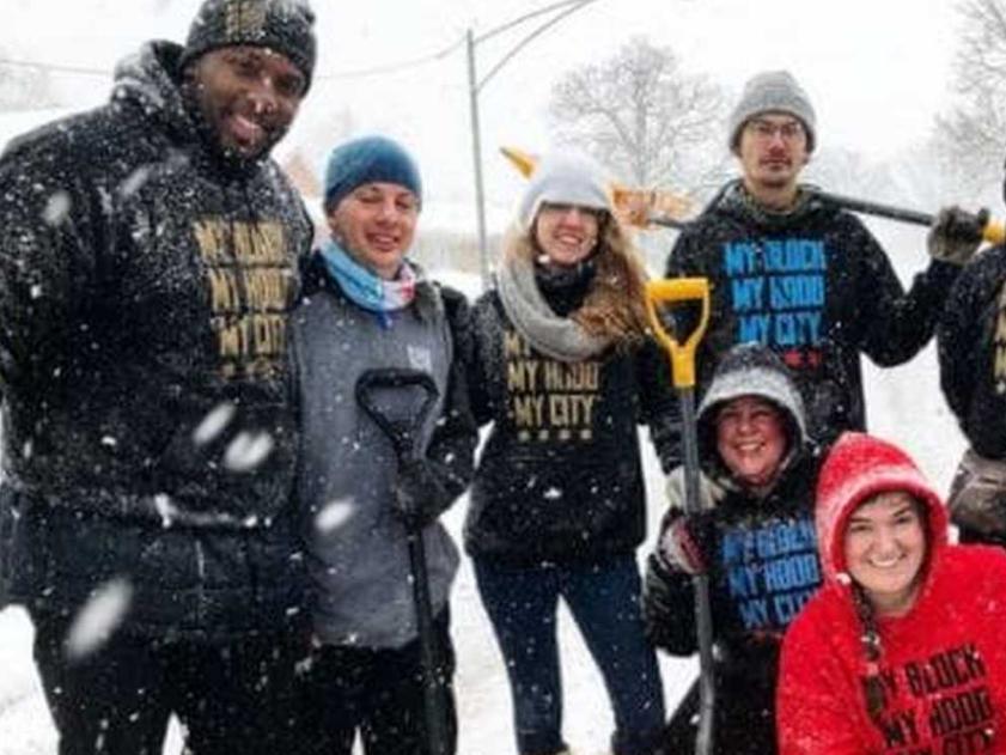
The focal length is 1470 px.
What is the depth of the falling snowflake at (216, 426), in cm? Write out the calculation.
Edges: (233, 404), (195, 444)
True size ≈ 11.0 cm
Size in pixels = √((233 - 195)² + (444 - 404)²) = 55 px
Depth = focal length × true size / size in pixels = 1470 × 11.0 / 55 = 294.0 cm
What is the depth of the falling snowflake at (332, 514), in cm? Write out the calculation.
Edges: (316, 526), (352, 503)
True size ≈ 10.0 cm
Size in pixels = √((352 - 316)² + (526 - 503)²) = 43 px
Depth = focal length × true size / size in pixels = 1470 × 10.0 / 43 = 341.9 cm
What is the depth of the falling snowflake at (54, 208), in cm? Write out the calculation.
Edges: (56, 192), (56, 226)
True size ≈ 6.3 cm
Size in pixels = 226 - 192 = 34 px
Depth = focal length × true size / size in pixels = 1470 × 6.3 / 34 = 272.4 cm
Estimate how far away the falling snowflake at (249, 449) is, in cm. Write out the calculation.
Edges: (225, 450), (272, 450)
True size ≈ 9.6 cm
Size in pixels = 272 - 225 = 47 px
Depth = focal length × true size / size in pixels = 1470 × 9.6 / 47 = 300.3 cm
